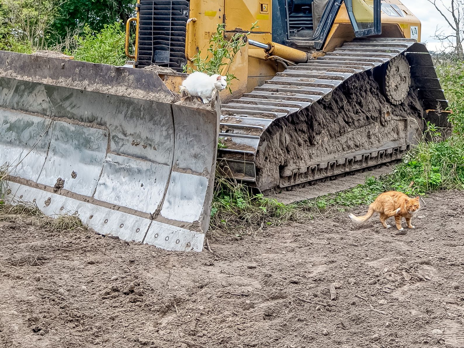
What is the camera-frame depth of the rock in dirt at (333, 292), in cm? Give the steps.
Opposite edges: (331, 283), (334, 300)
Actual span parallel to the image plane ~ 9.9 cm
Span in the image = sqrt((334 - 331)**2 + (300 - 283)**2) = 17 px
Focal length ~ 640 px
Depth = focal length * actual span / span in the image = 640 * 9.9 / 17 = 372.7 cm
